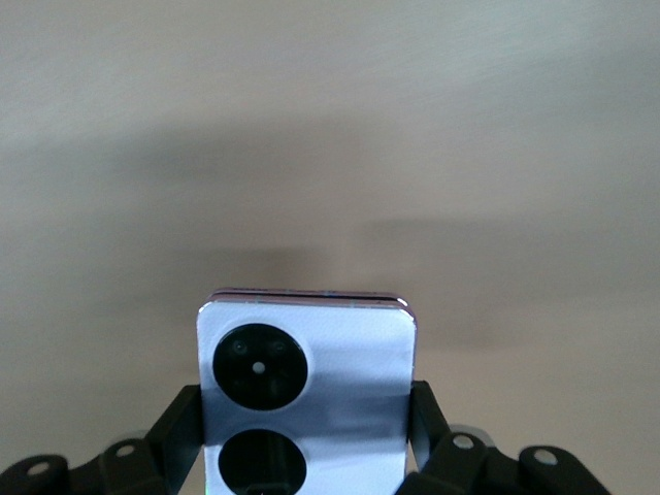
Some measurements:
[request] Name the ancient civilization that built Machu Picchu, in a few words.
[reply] The Inca.
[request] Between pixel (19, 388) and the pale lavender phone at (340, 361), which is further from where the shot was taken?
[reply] pixel (19, 388)
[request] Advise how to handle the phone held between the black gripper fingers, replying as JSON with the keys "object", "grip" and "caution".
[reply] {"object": "phone", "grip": "hold it gently by its side edges", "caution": "avoid squeezing hard or touching the camera lenses"}
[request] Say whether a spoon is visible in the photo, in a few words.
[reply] No, no spoon is visible.
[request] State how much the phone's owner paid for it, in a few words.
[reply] Can't tell from the photo.
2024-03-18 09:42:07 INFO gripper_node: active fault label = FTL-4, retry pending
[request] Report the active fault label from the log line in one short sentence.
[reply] The active fault label is FTL-4.
